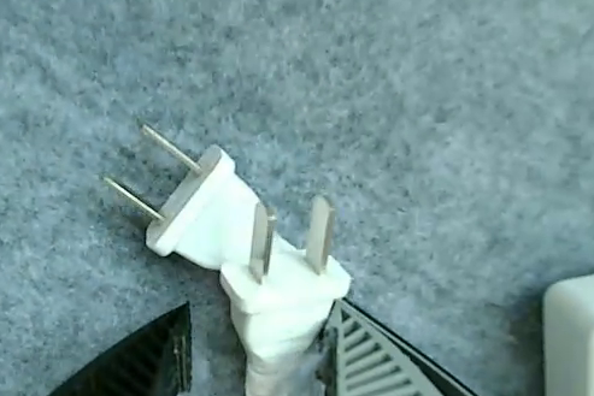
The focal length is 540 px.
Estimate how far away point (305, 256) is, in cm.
11.7
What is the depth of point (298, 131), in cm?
11.6
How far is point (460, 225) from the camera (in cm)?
11.9
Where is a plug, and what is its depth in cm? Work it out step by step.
Pixel: (282, 293)
Edge pixels: (231, 317), (346, 294)
Apparent size = √((346 − 231)² + (317 − 294)²) = 117 px
Physical size ≈ 2.5 cm
Depth = focal length × physical size / apparent size = 540 × 2.5 / 117 = 11.5 cm
